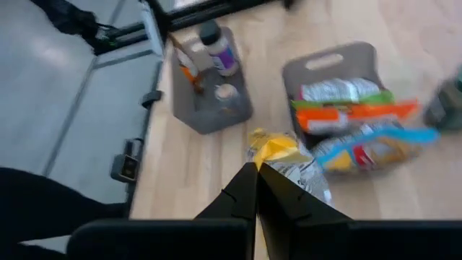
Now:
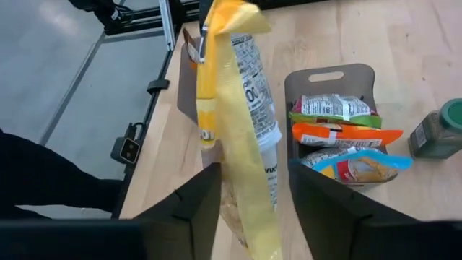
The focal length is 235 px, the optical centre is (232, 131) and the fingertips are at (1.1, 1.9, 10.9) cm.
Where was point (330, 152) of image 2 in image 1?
[342, 136]
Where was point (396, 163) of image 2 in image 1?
[420, 137]
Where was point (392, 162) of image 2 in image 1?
[414, 137]
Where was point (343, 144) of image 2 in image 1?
[355, 126]
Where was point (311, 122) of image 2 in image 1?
[317, 108]
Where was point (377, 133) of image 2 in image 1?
[391, 108]
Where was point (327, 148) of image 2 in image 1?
[338, 134]
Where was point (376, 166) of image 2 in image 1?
[396, 144]
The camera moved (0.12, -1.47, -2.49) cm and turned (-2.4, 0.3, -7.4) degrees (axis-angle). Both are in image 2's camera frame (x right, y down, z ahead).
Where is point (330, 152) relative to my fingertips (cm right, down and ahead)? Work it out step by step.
In image 1: (342, 136)
Lens distortion: small, but the shift is too small to rely on once the turn is undone
Depth ≈ 29.5 cm
Right of the camera = (x − centre x) × depth ÷ focal length = (330 − 232) × 29.5 ÷ 235 = 12.3 cm
Down from the camera = (y − centre y) × depth ÷ focal length = (152 − 131) × 29.5 ÷ 235 = 2.6 cm
From the fingertips = (right, down, depth) − fingertips = (12.3, 2.6, 29.5) − (1.1, 1.9, 10.9) = (11.2, 0.7, 18.6) cm
Would closing now pinch that exact spot? no
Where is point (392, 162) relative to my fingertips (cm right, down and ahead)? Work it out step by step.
In image 1: (414, 137)
Lens distortion: small
With the camera's turn undone = (414, 137) rotated by (2.4, -0.3, 7.4) degrees = (410, 150)
Parallax in x = 410 − 392 = 18 px
Pixels from centre = 410 − 232 = 178 px
Depth = (focal length × move right − pixels from centre × move ahead) ÷ parallax = (235 × 0.12 − 178 × (-2.49)) ÷ 18 = (28.2 − (-443.22)) ÷ 18 = 471.42 ÷ 18 = 26.2 cm
Right of the camera ≈ 18.1 cm
Down from the camera ≈ 3.4 cm
From the fingertips = (right, down, depth) − fingertips = (18.1, 3.4, 26.2) − (1.1, 1.9, 10.9) = (17.0, 1.5, 15.3) cm
Would closing now pinch that exact spot? no
